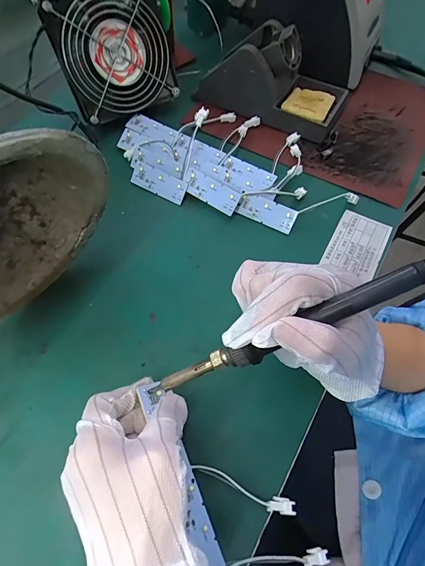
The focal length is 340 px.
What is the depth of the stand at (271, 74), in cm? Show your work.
Endpoints: (208, 72), (338, 116)
Physical size ≈ 16.7 cm
Apparent size = √((338 − 208)² + (116 − 72)²) = 137 px
Distance from the camera = focal length × physical size ÷ apparent size = 340 × 16.7 ÷ 137 = 41.4 cm
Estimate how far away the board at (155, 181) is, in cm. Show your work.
Endpoints: (133, 171), (184, 195)
Physical size ≈ 6.2 cm
Apparent size = √((184 − 133)² + (195 − 171)²) = 56 px
Distance from the camera = focal length × physical size ÷ apparent size = 340 × 6.2 ÷ 56 = 37.6 cm
